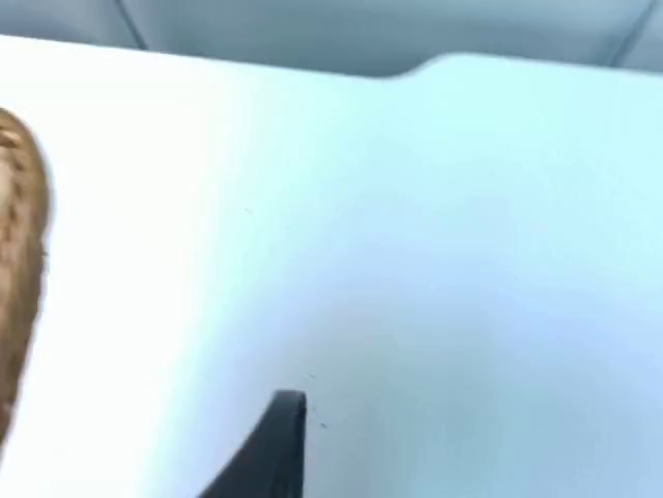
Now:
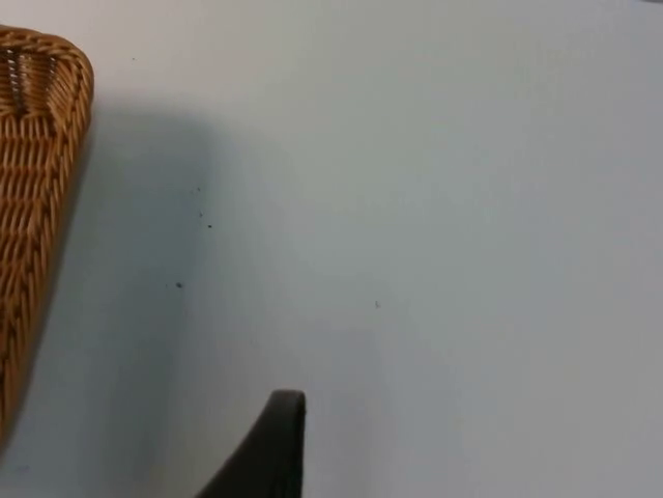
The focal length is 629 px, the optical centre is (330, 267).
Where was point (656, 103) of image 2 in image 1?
out of view
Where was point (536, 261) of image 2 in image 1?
out of view
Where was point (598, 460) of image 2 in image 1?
out of view
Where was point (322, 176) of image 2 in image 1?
[459, 358]
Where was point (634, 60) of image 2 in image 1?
out of view
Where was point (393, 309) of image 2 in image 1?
out of view
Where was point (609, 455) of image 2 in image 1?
out of view
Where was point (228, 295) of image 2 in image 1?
out of view
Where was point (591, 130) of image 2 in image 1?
out of view
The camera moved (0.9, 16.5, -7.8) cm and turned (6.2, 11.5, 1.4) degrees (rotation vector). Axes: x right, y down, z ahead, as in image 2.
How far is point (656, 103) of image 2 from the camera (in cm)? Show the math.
Match in image 1: out of view, so can't triangulate
Depth by eye ≈ 52.9 cm
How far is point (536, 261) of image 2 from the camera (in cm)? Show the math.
Match in image 1: out of view, so can't triangulate
Depth by eye ≈ 46.3 cm
